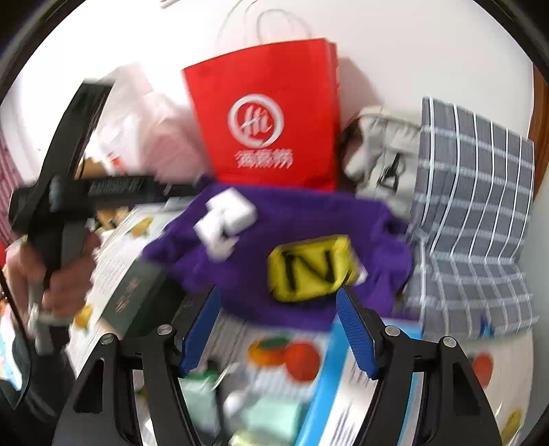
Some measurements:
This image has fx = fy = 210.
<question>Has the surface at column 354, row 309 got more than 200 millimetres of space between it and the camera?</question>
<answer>Nope</answer>
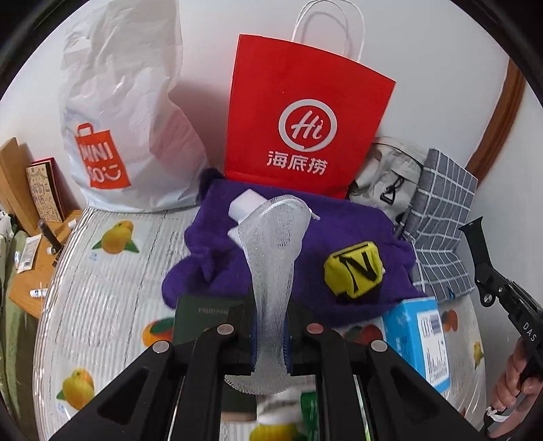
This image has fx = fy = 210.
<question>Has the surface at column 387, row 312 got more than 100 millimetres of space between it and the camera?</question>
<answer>Yep</answer>
